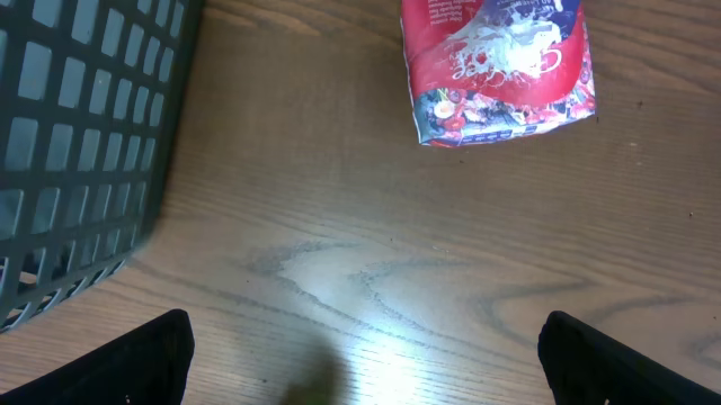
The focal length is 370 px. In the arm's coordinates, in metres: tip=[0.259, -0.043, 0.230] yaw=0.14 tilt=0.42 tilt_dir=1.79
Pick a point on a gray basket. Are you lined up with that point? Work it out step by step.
Gray basket: at (96, 54)
Going straight down, the gripper lands at: (370, 230)
Gap right in the picture ≈ -0.160 m
Gap up in the picture ≈ 0.114 m
Picture right, in the arm's axes = (cos(yaw), sin(yaw)) = (cos(0.14), sin(0.14)) = (0.990, 0.140)
Picture up, in the arm's axes = (-sin(yaw), cos(yaw)) = (-0.140, 0.990)
Move = gap right × picture right + gap up × picture up = -0.160 × (0.990, 0.140) + 0.114 × (-0.140, 0.990) = (-0.174, 0.090) m
New position = tip + move = (0.259, -0.043) + (-0.174, 0.090) = (0.085, 0.047) m
Length of the move = √((-0.174)² + 0.090²) = 0.196 m
Lined up (within 0.02 m)? 0.196 ≥ 0.02, so no
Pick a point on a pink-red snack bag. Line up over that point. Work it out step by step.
Pink-red snack bag: at (499, 54)
Going straight down, the gripper lands at: (370, 230)
Gap right in the picture ≈ 0.092 m
Gap up in the picture ≈ 0.137 m
Picture right, in the arm's axes = (cos(yaw), sin(yaw)) = (cos(0.14), sin(0.14)) = (0.990, 0.140)
Picture up, in the arm's axes = (-sin(yaw), cos(yaw)) = (-0.140, 0.990)
Move = gap right × picture right + gap up × picture up = 0.092 × (0.990, 0.140) + 0.137 × (-0.140, 0.990) = (0.072, 0.149) m
New position = tip + move = (0.259, -0.043) + (0.072, 0.149) = (0.331, 0.106) m
Length of the move = √(0.072² + 0.149²) = 0.165 m
Already lined up (within 0.02 m)? 0.165 ≥ 0.02, so no
